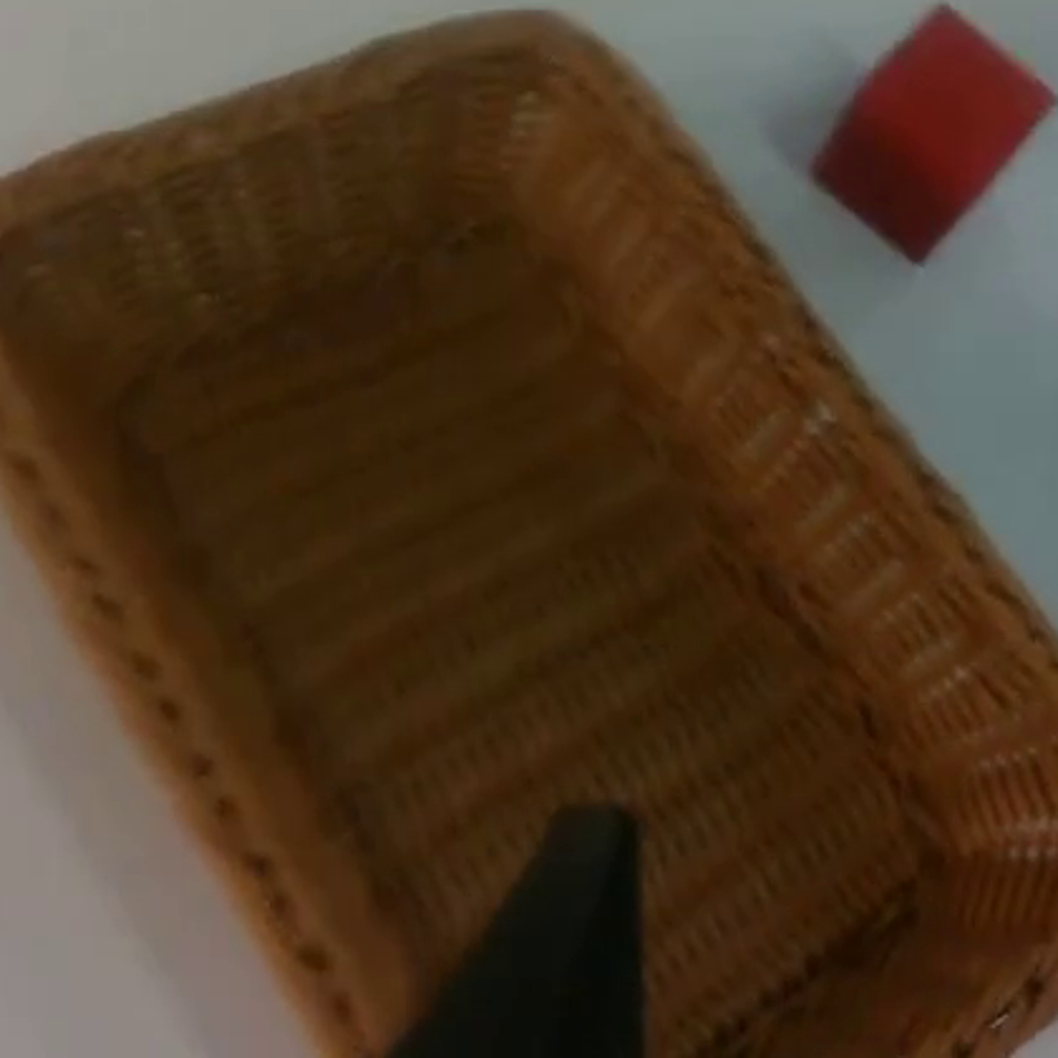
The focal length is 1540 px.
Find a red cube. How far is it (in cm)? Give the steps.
Pixel: (930, 129)
Opposite edges: (859, 215), (997, 45)
Size in pixels = sqrt((997 - 859)^2 + (215 - 45)^2) = 219 px
Actual size ≈ 6.8 cm
Depth = focal length * actual size / size in pixels = 1540 * 6.8 / 219 = 47.8 cm
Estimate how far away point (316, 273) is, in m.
0.433
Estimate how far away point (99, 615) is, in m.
0.337
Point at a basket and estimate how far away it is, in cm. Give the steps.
Pixel: (18, 353)
Opposite edges: (183, 808), (873, 398)
Size in pixels = sqrt((873 - 183)^2 + (808 - 398)^2) = 803 px
Actual size ≈ 19.9 cm
Depth = focal length * actual size / size in pixels = 1540 * 19.9 / 803 = 38.2 cm
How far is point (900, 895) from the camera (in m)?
0.413
